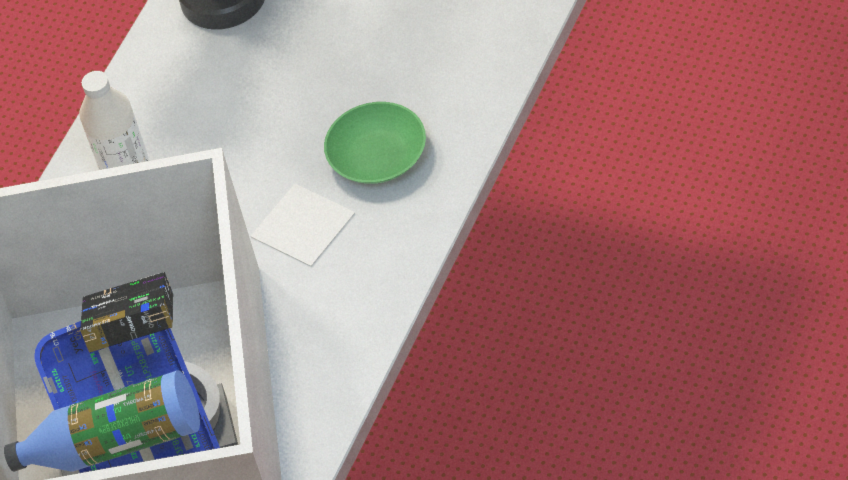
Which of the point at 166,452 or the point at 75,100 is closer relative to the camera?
the point at 166,452

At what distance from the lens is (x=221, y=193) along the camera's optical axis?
3174 mm

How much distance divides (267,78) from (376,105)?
0.161 m

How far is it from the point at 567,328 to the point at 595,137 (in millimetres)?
333

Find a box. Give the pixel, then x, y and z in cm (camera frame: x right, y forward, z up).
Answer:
(127, 312), at (-31.1, 310.3, -7.6)

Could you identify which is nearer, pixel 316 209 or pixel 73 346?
pixel 73 346

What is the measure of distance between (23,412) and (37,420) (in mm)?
21

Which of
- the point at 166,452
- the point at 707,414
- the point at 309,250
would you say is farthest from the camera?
the point at 707,414

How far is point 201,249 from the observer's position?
10.923 feet

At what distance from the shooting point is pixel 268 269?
3.382 m

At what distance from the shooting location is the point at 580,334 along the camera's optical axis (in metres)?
4.020

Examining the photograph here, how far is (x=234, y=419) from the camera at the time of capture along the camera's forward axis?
3260 mm

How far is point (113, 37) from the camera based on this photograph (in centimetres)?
446.7

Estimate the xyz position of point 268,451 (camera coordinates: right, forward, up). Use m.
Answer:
(-0.164, 3.122, -0.223)

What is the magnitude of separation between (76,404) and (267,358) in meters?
0.269

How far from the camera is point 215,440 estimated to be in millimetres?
3161

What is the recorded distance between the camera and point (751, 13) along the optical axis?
432.1 cm

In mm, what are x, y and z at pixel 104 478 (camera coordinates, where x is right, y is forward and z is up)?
(-321, 2974, -240)

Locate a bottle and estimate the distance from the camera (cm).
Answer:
[110,425], 307.9 cm
